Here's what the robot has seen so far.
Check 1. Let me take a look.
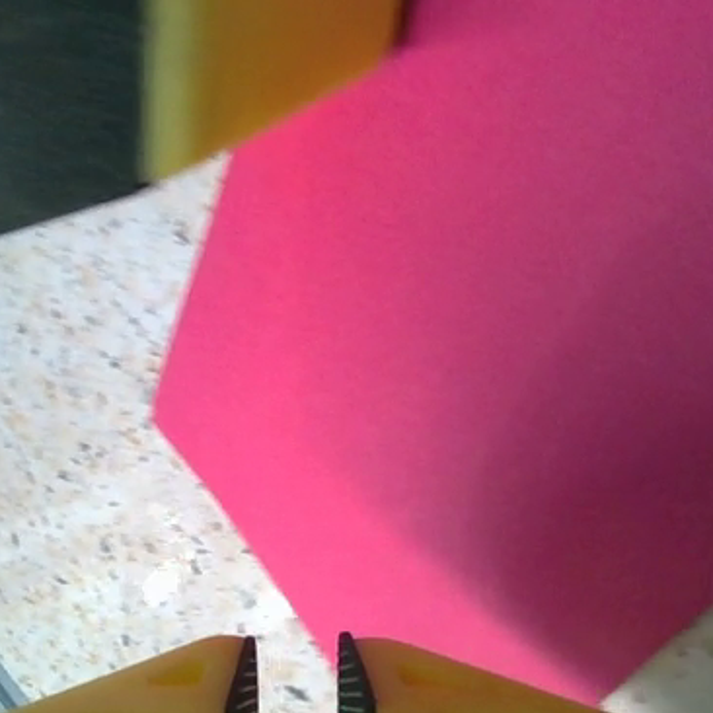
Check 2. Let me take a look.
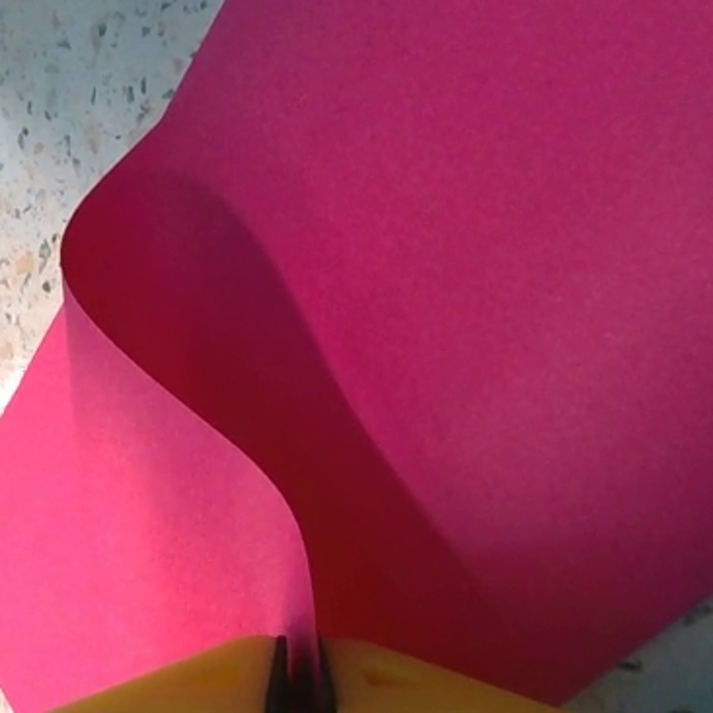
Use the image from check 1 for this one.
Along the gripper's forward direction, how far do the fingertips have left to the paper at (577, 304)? ~1.6 cm
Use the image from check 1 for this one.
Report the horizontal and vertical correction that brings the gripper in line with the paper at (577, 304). right 3.2 cm, up 4.2 cm
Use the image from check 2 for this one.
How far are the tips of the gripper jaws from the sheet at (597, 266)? ~5.8 cm
